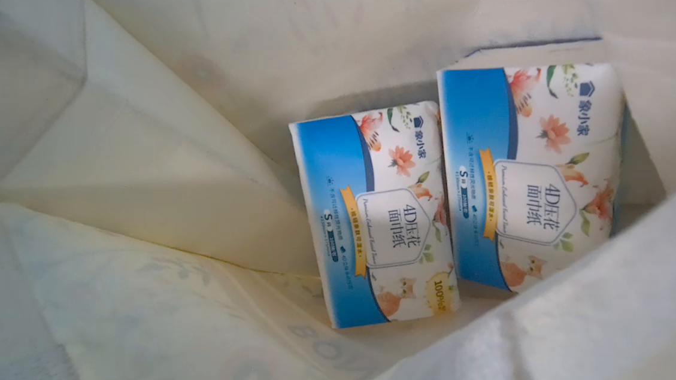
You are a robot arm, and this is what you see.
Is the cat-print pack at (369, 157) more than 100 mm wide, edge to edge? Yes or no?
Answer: No
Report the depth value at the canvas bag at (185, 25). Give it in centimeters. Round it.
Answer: I'd estimate 20 cm.
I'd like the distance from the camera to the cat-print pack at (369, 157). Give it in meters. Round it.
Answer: Looks like 0.22 m.
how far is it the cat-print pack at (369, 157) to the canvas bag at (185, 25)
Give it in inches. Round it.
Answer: About 4 in, straight-line.
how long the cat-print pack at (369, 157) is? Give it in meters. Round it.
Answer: It comes to about 0.12 m.
